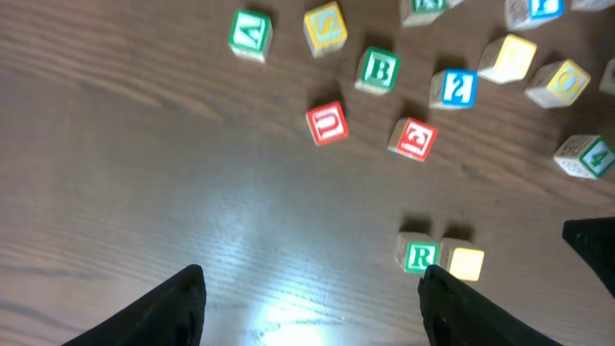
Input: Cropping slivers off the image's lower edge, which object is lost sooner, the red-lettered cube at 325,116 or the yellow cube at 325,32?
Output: the red-lettered cube
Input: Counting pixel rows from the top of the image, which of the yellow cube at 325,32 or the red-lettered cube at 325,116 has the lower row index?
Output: the yellow cube
